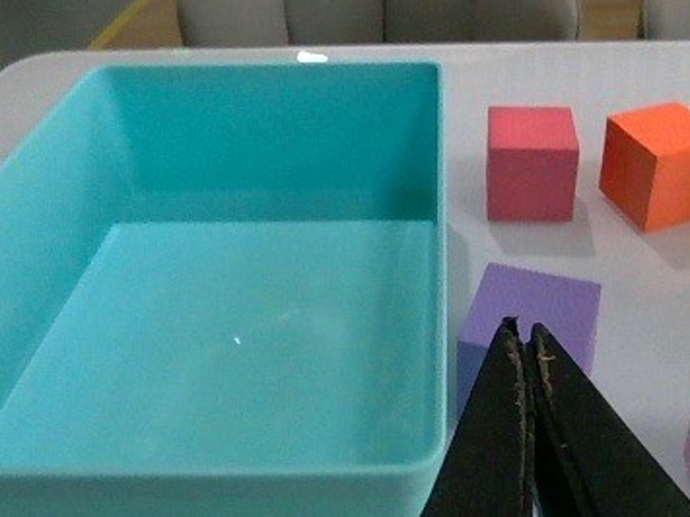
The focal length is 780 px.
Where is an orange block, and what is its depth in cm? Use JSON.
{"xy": [661, 172], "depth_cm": 49.3}
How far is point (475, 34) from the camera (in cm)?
92.6
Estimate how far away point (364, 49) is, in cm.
81.2
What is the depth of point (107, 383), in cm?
41.4
